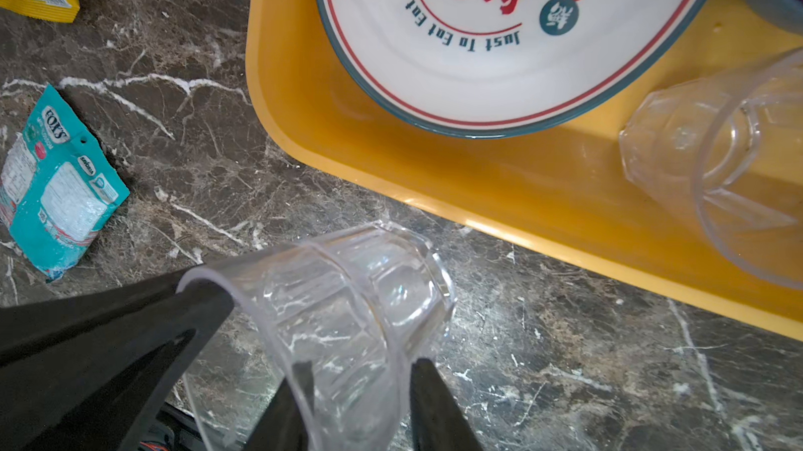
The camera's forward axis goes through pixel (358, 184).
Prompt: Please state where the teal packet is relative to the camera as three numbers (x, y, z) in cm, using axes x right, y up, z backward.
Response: (-29.6, -0.1, -32.5)

